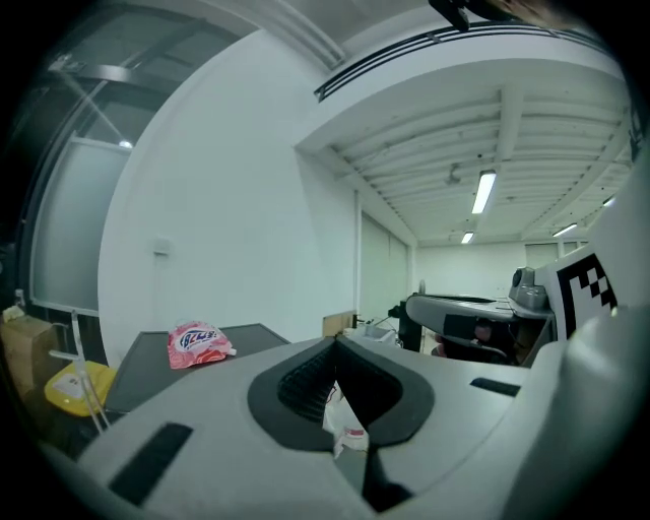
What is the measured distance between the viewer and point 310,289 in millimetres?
1415

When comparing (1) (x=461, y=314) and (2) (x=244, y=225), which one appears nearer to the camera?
(1) (x=461, y=314)

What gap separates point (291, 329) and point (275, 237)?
2.599ft

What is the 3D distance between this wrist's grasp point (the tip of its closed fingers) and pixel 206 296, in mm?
1027

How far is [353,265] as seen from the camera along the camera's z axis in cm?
200.4

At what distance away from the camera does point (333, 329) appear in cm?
160.0

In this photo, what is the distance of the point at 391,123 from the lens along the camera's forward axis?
3.852 ft

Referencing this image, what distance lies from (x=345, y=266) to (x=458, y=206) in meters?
2.681

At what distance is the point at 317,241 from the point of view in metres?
1.512

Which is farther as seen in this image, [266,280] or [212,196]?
[266,280]

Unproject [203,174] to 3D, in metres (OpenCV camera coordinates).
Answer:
(-0.810, -0.557, 0.746)

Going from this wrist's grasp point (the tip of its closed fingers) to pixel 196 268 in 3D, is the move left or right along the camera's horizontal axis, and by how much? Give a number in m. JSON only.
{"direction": "left", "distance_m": 0.800}

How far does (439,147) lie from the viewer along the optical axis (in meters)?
1.291

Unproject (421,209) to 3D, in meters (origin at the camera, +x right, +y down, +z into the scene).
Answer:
(1.931, -1.067, 2.853)

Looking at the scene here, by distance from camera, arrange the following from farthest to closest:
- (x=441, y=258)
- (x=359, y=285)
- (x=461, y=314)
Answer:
(x=441, y=258), (x=359, y=285), (x=461, y=314)

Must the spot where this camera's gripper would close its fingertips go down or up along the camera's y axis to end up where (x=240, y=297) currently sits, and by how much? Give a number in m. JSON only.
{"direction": "down", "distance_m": 0.195}

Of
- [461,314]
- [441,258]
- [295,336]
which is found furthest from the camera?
[441,258]

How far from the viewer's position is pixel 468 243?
3.973 meters

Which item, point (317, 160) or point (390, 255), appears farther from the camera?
point (390, 255)

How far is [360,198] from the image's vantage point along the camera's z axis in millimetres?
2135

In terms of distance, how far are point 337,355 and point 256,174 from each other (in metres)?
1.315

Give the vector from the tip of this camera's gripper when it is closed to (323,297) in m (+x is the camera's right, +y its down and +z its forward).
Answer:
(-0.072, 0.322, 1.437)

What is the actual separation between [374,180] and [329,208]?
105.5 centimetres

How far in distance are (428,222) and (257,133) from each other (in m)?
3.895

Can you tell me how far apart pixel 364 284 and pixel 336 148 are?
1.979m

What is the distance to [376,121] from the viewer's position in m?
1.180

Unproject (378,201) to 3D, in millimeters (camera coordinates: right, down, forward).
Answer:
(842, -1024, 2499)
